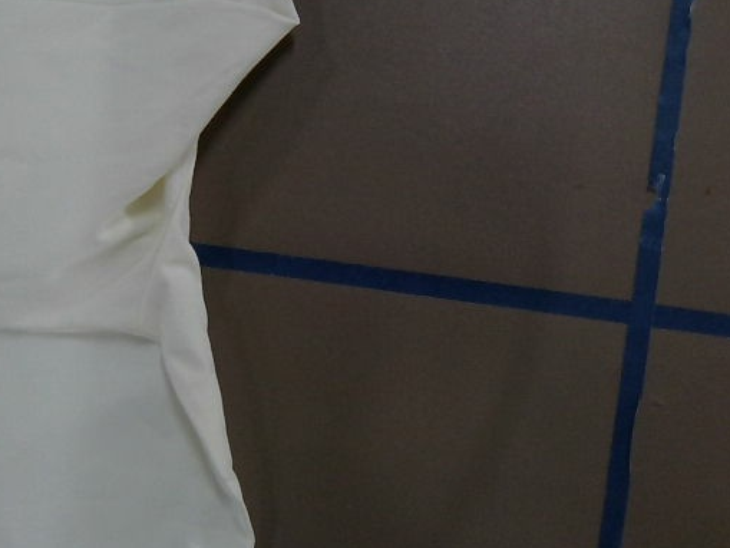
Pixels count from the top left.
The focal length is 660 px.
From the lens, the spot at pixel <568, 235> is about 30 cm away.
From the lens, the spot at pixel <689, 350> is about 29 cm away.
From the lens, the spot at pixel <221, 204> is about 30 cm away.
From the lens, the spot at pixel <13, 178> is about 30 cm away.
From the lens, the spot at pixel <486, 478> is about 29 cm away.
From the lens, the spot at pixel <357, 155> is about 30 cm away.
